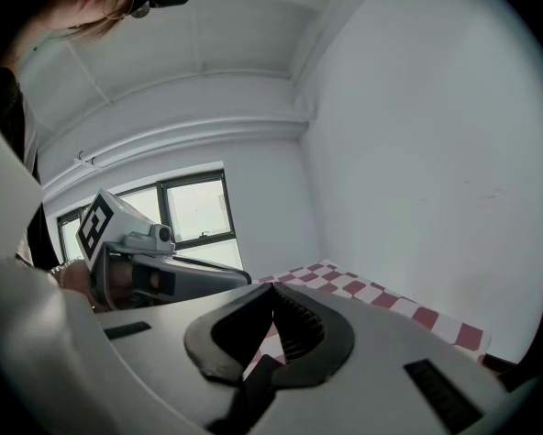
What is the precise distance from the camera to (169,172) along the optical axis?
141.1 centimetres

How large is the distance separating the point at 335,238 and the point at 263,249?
2.731ft

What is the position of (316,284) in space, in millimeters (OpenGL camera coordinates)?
(198, -293, -560)

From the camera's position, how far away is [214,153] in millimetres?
1472

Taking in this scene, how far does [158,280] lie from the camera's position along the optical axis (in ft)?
0.28

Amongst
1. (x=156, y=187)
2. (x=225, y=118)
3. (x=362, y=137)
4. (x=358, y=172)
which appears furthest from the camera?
(x=156, y=187)

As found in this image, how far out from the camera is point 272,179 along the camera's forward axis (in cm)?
164.7

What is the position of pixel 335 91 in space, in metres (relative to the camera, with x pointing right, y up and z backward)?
(0.573, 1.132, -0.914)

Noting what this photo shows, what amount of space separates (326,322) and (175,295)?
10.6 cm

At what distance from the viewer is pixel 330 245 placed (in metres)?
1.56

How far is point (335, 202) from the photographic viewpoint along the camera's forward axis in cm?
134.9

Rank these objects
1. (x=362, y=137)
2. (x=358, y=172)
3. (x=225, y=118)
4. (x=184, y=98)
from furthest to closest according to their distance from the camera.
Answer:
(x=184, y=98)
(x=225, y=118)
(x=358, y=172)
(x=362, y=137)

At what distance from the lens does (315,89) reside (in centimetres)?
112.4

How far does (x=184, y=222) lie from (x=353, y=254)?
6.732 ft

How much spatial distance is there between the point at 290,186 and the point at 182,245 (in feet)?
5.34

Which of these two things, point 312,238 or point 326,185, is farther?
point 312,238

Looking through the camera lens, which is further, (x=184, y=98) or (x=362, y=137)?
(x=184, y=98)

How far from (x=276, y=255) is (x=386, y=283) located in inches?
46.22

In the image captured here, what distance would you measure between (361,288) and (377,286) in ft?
0.20

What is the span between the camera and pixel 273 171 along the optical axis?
64.94 inches

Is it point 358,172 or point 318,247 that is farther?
point 318,247

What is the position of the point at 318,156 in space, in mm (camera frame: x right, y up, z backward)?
(528, 681, -1425)

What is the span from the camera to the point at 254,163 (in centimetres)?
159.1
